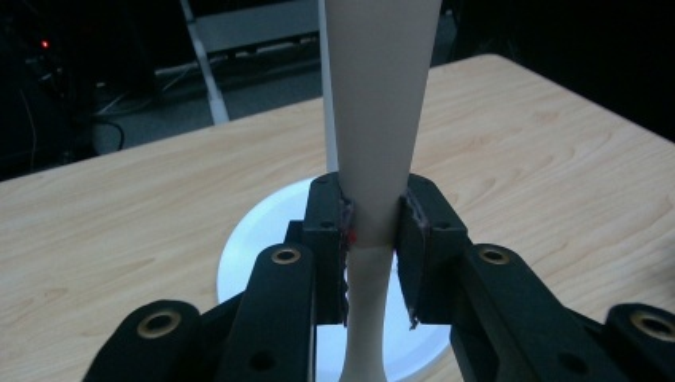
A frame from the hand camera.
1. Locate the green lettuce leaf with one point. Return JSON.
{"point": null}
2. What's nearer the camera in this picture, the point at (x=180, y=158) or the point at (x=183, y=257)? Return JSON.
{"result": "point at (x=183, y=257)"}
3. Point to a utensil. Return JSON.
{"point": [382, 96]}
